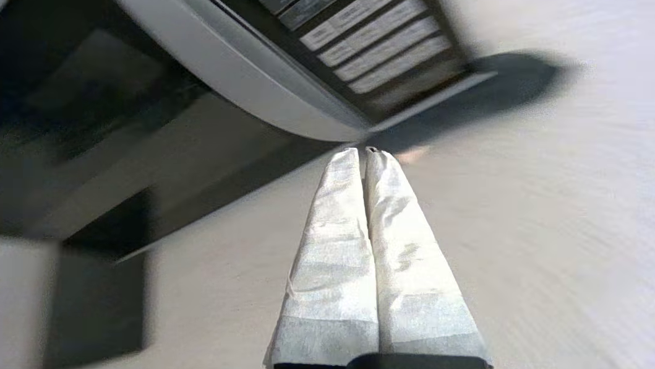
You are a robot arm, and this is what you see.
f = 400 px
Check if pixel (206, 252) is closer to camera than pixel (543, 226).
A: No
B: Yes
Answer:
A: No
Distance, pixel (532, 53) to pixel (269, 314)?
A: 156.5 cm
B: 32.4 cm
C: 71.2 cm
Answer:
B: 32.4 cm
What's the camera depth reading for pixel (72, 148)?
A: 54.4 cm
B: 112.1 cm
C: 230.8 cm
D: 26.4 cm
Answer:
D: 26.4 cm
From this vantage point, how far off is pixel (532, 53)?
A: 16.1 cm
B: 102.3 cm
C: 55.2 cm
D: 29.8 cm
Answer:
D: 29.8 cm
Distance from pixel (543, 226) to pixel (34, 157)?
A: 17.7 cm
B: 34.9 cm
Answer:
B: 34.9 cm
